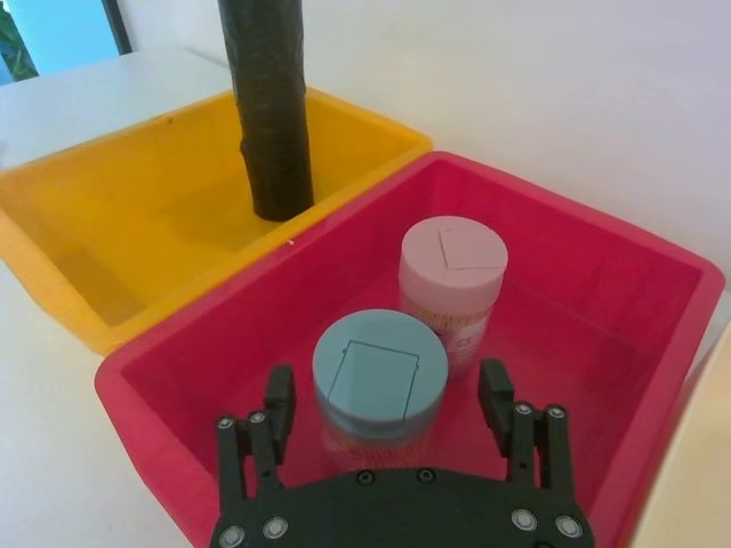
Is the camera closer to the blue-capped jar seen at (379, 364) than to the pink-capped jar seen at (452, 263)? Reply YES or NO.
YES
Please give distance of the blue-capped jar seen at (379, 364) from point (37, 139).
46.9 centimeters
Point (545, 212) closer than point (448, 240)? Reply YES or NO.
NO
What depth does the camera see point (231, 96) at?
36.7 centimeters
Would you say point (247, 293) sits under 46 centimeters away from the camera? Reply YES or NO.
YES
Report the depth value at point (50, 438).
23.0 centimeters
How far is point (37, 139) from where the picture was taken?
44.8 centimeters
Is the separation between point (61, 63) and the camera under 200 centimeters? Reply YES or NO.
YES
